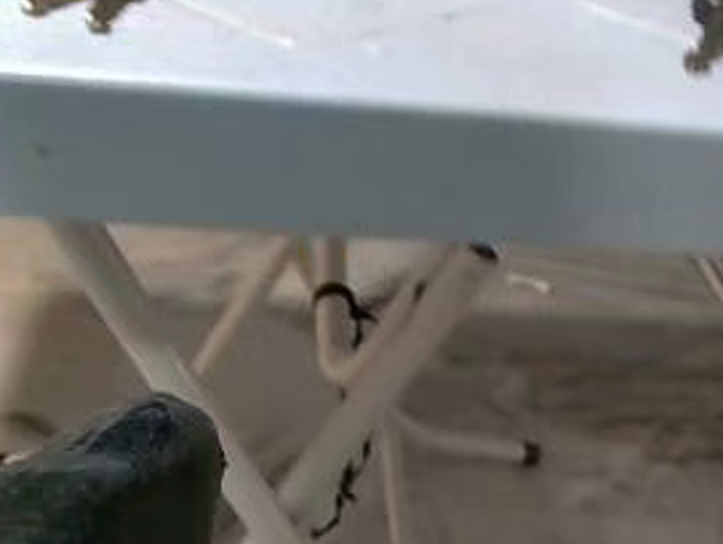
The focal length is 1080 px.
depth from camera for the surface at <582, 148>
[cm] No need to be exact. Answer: 30 cm
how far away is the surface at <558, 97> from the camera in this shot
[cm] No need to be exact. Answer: 31 cm
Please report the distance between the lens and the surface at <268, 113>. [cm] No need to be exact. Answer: 29 cm
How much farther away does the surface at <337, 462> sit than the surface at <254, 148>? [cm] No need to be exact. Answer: 35 cm
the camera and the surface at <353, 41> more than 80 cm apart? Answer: no
